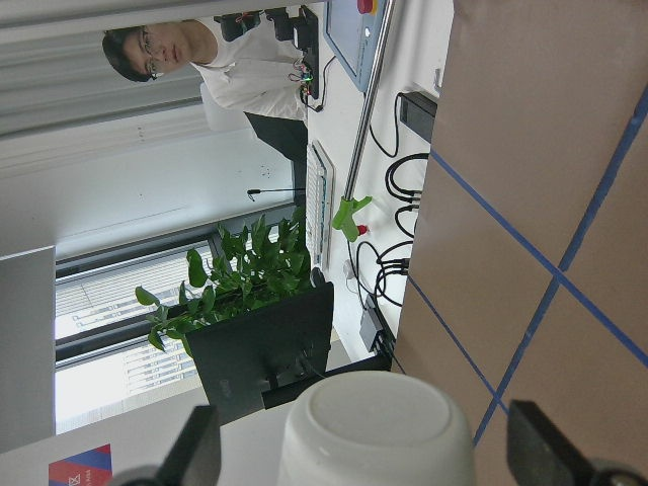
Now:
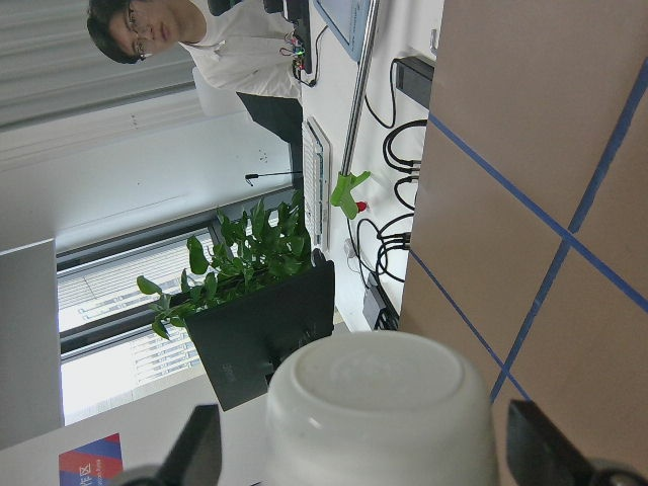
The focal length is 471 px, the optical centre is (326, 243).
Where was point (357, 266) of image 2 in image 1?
[356, 287]
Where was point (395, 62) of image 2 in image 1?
[399, 96]
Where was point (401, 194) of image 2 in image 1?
[401, 222]
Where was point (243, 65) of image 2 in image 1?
[251, 86]
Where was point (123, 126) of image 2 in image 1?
[128, 137]
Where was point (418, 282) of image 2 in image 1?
[415, 309]
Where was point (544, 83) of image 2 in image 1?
[538, 131]
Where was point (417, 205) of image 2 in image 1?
[416, 233]
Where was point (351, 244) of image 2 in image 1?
[351, 265]
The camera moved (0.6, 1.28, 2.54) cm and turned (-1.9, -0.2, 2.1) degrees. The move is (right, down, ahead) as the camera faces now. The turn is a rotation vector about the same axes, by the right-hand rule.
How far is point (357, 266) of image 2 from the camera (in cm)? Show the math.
Same point in image 1: (356, 287)
Lens distortion: small
Without the rotation = (356, 287) rotated by (1.9, 0.2, -2.1) degrees = (359, 270)
Parallax in y = 270 - 266 = 4 px, too small to triangulate
Depth ≈ 125.2 cm
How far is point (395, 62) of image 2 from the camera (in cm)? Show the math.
Same point in image 1: (399, 96)
Lens distortion: small
Without the rotation = (399, 96) rotated by (1.9, 0.2, -2.1) degrees = (396, 76)
Parallax in y = 76 - 62 = 14 px
Pixels from centre = 76 - 243 = -167 px
Depth = (focal length × move down - pixels from centre × move ahead) / parallax = (471 × 1.28 - (-167) × 2.54) / 14 = (602.88 - (-424.18)) / 14 = 1027.06 / 14 = 73.4 cm
